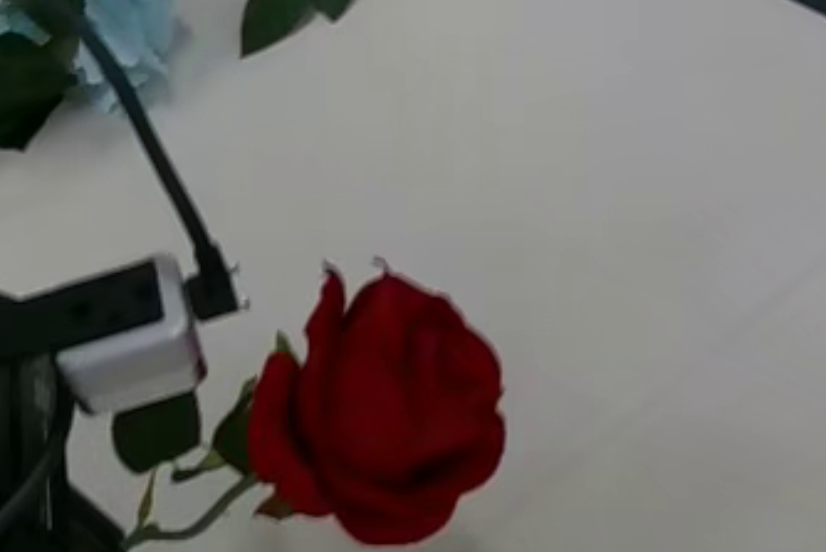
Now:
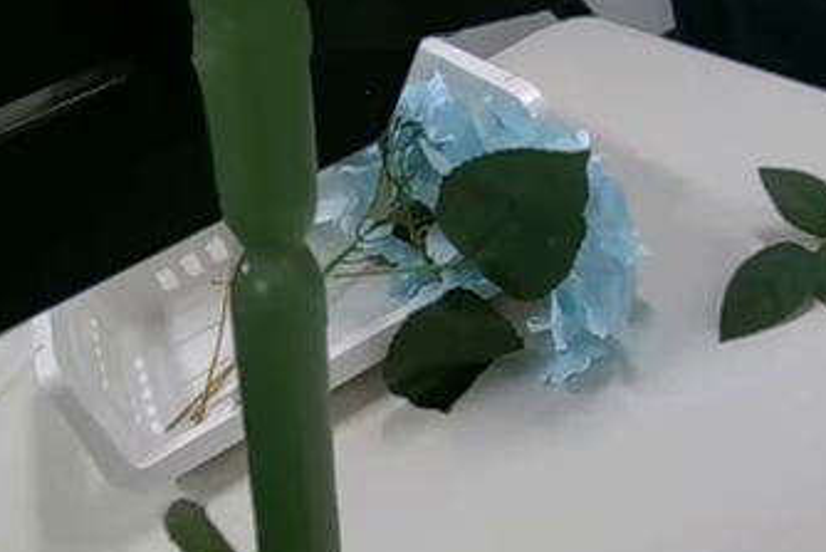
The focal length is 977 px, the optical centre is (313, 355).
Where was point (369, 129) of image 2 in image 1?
moved
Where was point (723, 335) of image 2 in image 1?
[243, 51]
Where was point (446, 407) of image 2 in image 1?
[23, 145]
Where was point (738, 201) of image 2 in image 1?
out of view
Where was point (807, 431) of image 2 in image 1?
[291, 131]
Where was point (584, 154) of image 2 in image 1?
out of view
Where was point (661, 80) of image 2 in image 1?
out of view
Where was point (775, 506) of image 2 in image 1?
[259, 198]
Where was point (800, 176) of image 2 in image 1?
out of view
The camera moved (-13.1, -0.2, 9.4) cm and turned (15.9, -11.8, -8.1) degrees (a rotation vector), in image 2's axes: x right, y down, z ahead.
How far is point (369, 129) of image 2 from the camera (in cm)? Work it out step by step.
Match in image 1: it moved, so can't triangulate
Estimated depth ≈ 12.1 cm
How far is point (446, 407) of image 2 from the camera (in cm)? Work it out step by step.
Match in image 1: (23, 145)
Lens distortion: small
Corrected for the turn = (23, 145) rotated by (-15.9, 11.8, 8.1) degrees = (248, 399)
Parallax in x = 248 - 446 = -198 px
Pixels from centre = 248 - 313 = -65 px
Depth = (focal length × move right - pixels from centre × move ahead) / parallax = (977 × (-13.1) - (-65) × 9.4) / (-198) = (-12798.7 - (-611)) / (-198) = -12187.7 / (-198) = 61.6 cm
